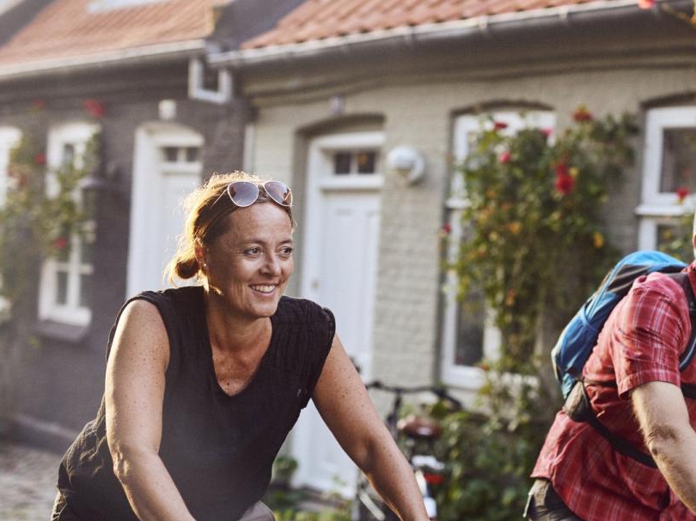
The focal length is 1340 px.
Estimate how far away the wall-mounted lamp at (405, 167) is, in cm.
953.9
